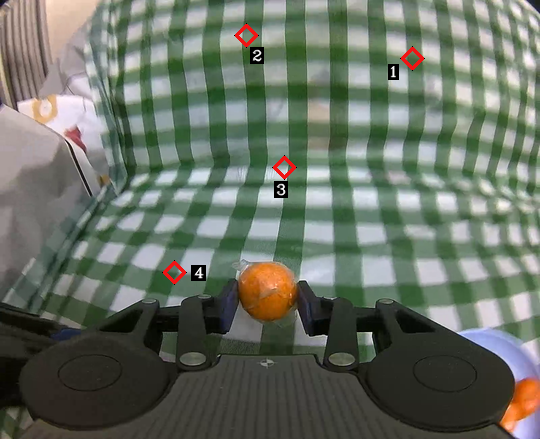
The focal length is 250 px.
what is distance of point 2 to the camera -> 0.286 m
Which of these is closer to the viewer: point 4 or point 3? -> point 4
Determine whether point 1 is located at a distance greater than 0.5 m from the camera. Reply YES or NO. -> NO
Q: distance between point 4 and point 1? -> 0.433 m
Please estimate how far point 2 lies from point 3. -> 0.212 m
